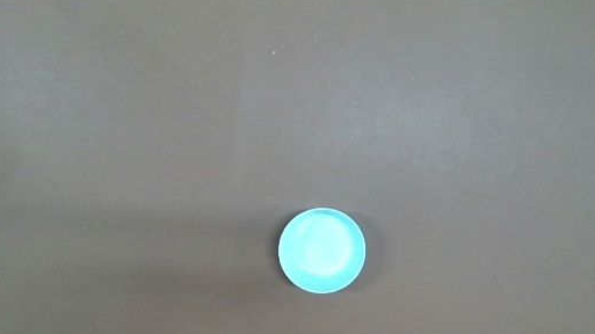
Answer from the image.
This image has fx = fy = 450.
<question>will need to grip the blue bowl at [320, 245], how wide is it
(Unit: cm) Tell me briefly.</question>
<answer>Edge to edge, the blue bowl at [320, 245] spans 12.1 centimetres.</answer>
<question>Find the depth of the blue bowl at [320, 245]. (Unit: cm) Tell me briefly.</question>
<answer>The blue bowl at [320, 245] is at a depth of 65.0 centimetres.</answer>
